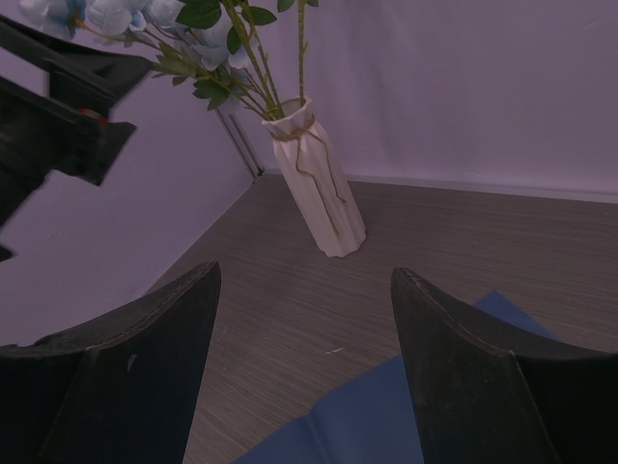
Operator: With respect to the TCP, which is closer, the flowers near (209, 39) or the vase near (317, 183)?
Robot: The flowers
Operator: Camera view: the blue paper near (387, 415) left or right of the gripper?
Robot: Right
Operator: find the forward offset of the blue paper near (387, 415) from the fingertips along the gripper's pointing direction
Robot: 2.3 cm
